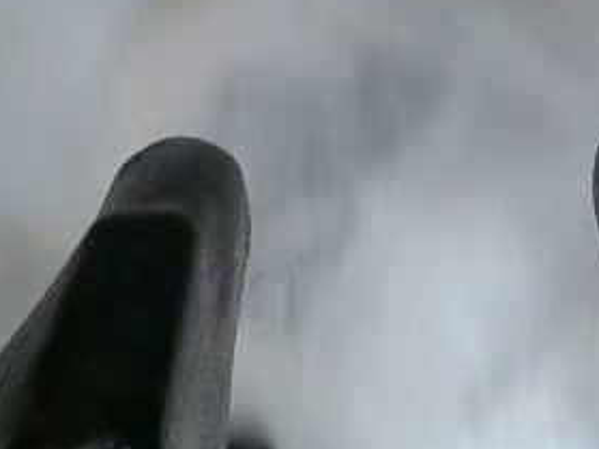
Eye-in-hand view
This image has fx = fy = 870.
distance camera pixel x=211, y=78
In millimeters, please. Around 720 mm
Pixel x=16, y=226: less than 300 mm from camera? No
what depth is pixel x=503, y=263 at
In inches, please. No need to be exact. Around 27 in
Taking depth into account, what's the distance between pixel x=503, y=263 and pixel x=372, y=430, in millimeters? Around 168 mm
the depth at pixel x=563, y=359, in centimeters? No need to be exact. Around 68 cm
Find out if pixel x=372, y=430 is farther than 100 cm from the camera No
